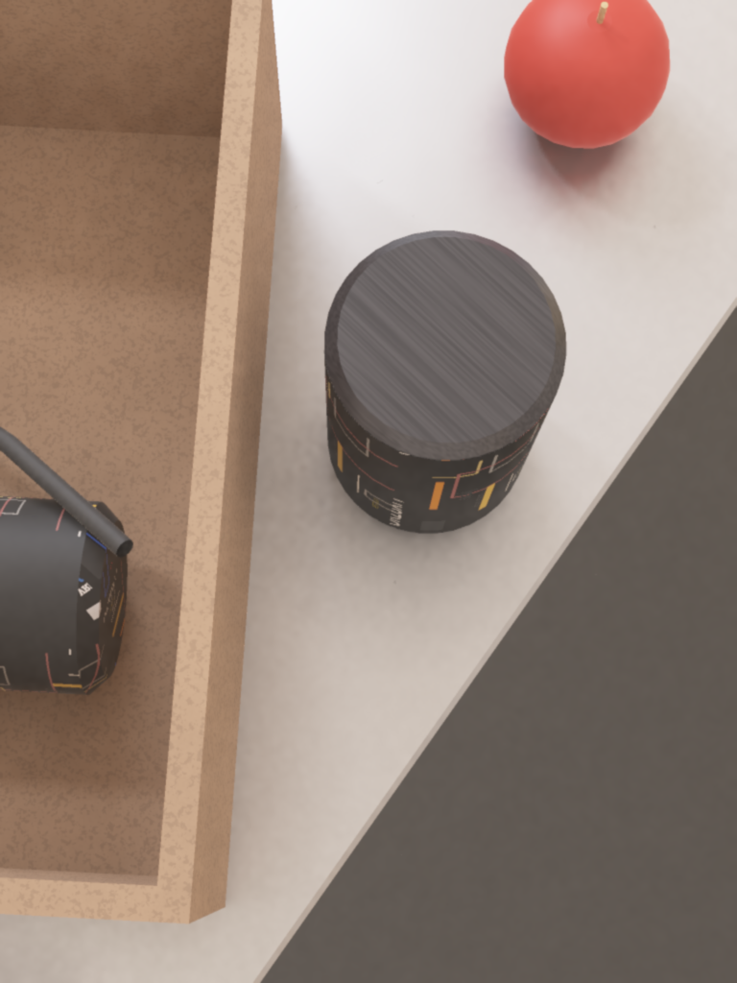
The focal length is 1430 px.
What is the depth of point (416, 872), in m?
1.313
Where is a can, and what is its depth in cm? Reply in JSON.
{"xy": [439, 377], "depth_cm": 42.8}
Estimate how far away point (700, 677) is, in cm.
136.1
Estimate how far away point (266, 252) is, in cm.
52.0
